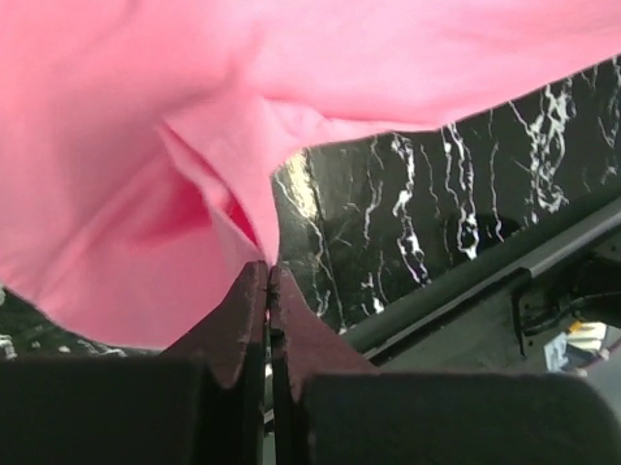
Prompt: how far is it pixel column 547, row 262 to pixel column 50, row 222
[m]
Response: ~0.439 meters

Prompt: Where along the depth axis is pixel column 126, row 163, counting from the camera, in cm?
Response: It's about 25.8 centimeters away.

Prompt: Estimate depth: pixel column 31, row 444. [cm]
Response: 3.0 centimeters.

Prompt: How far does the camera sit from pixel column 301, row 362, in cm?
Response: Estimated at 7.8 centimeters.

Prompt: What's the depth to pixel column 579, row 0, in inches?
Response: Maybe 15.8 inches.

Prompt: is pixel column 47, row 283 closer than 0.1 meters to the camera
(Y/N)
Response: N.

